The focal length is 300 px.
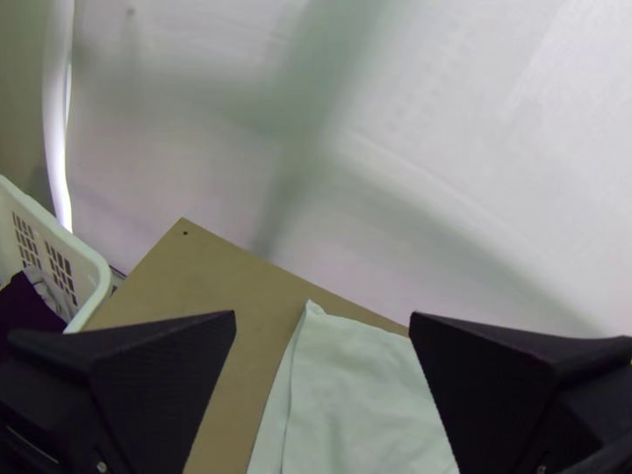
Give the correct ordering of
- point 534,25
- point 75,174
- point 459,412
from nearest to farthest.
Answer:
1. point 459,412
2. point 534,25
3. point 75,174

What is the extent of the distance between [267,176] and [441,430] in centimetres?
45.2

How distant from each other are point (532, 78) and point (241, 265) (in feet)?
1.55

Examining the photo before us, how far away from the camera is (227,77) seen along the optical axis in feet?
1.15

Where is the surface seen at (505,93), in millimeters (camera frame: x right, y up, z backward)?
(233, 179, -291)

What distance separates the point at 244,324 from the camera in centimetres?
36.1

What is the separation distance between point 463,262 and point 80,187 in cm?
79.7

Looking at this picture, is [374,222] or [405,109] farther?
[374,222]

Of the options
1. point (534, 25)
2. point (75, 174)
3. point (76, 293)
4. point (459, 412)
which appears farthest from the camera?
point (75, 174)

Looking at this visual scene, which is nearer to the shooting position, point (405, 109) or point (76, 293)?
point (405, 109)

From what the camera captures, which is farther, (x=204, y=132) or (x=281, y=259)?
(x=281, y=259)

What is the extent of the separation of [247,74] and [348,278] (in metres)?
0.37

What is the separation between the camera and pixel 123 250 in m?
0.62

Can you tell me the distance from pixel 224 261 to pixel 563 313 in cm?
67.5

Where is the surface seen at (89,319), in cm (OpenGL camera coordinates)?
(-26.8, -9.5, -27.4)

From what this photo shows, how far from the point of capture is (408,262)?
483mm

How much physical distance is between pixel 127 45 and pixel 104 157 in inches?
9.02

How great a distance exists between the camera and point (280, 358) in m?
0.35

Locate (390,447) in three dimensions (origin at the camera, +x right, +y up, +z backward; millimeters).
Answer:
(91, -261, -302)

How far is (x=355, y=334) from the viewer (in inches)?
16.02

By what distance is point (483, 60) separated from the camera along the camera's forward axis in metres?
0.28

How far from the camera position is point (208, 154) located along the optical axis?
1.407ft

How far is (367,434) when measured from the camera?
1.018 feet
